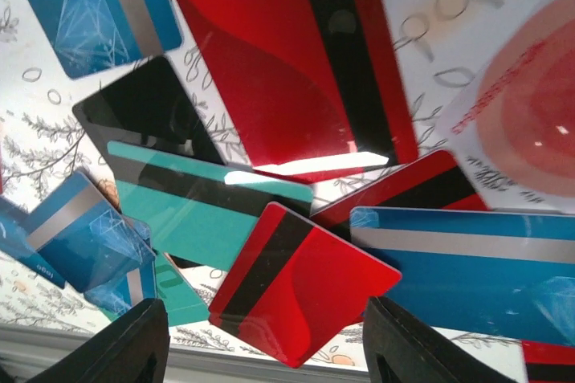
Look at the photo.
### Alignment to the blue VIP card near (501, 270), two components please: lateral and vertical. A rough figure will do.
right: 75 mm and up: 1 mm

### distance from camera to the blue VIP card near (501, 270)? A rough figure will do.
111 mm

